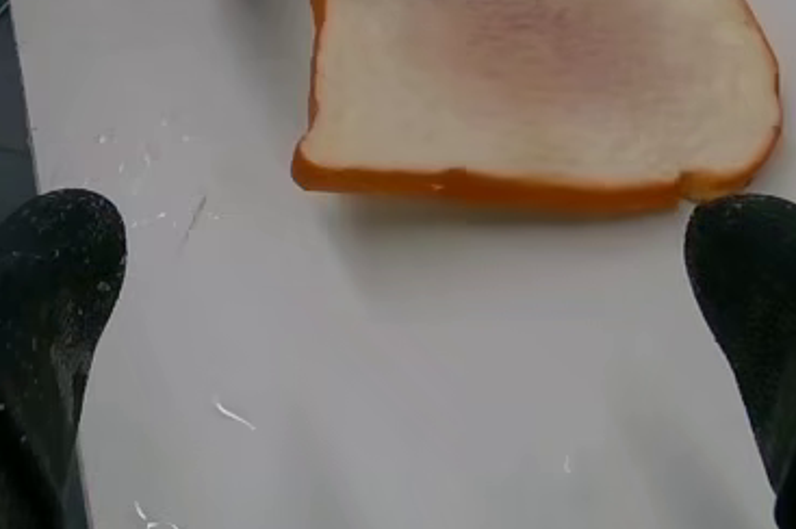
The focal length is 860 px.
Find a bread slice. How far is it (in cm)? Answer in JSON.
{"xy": [591, 72], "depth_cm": 25.8}
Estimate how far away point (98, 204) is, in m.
0.098
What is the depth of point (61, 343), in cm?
8.1
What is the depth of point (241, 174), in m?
0.268
